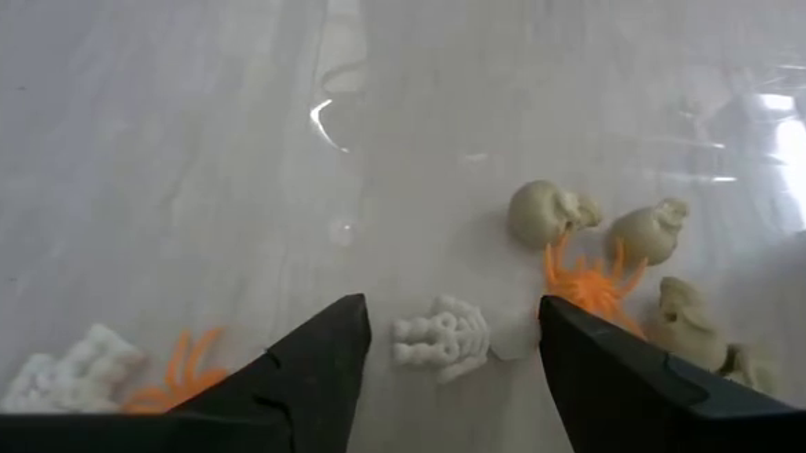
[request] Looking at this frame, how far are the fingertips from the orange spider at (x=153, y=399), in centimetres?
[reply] 6.9
